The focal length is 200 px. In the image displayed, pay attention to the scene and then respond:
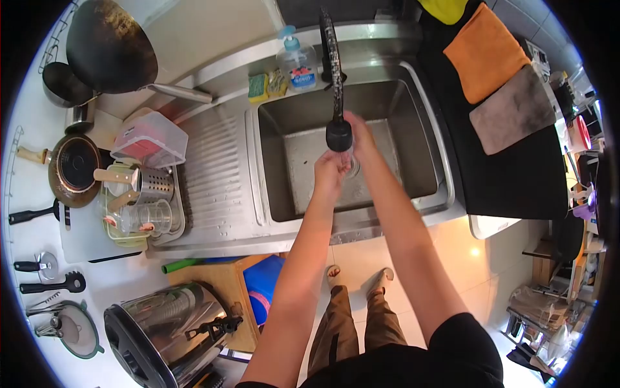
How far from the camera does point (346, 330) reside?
60.6cm

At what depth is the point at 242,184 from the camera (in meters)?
0.47

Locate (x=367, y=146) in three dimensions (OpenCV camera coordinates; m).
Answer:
(0.115, -0.099, 0.365)

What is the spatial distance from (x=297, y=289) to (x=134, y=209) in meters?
0.48

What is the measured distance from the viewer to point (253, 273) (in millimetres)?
628

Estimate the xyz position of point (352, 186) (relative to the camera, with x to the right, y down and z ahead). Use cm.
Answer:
(15.4, -3.9, 67.9)

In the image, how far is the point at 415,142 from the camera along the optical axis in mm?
465

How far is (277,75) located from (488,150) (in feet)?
1.67

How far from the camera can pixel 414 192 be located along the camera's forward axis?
0.54 metres

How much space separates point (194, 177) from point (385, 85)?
0.63 meters

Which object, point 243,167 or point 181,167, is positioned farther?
point 181,167

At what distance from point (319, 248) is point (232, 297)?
332mm

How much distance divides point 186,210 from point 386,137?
70.1 cm

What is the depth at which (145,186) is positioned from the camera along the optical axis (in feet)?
1.27

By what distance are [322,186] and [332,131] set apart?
0.326 feet

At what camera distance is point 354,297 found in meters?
1.09

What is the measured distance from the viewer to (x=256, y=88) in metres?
0.45

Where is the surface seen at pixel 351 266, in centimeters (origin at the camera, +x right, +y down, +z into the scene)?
(29.3, 46.6, 127.2)

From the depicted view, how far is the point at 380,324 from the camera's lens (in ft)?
2.09
